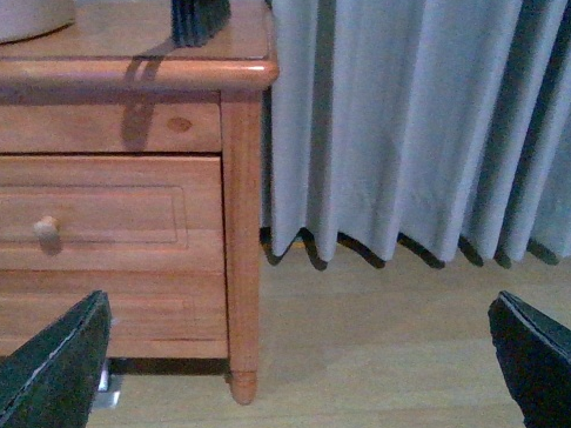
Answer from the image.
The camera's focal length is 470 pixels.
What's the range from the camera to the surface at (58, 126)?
Approximately 44.1 cm.

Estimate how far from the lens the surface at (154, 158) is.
Approximately 46.3 cm.

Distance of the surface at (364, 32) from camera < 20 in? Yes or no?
No.

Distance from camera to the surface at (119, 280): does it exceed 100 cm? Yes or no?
No.

